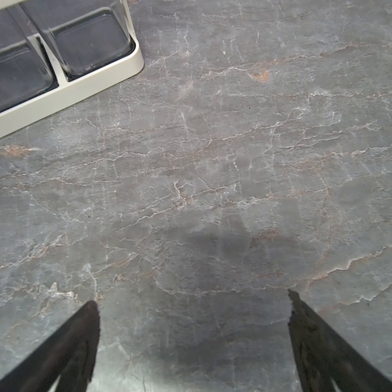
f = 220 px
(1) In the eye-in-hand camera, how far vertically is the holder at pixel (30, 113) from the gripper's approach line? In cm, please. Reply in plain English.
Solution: In the gripper frame, the vertical correction needed to align with the holder at pixel (30, 113) is 5.7 cm up.
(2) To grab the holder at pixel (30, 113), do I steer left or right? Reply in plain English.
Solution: Compared with the jaws, the holder at pixel (30, 113) is off to the left.
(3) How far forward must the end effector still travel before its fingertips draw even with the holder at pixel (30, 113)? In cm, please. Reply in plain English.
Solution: In the pointing direction, the distance still to close between the jaws and the holder at pixel (30, 113) is 14.3 cm.
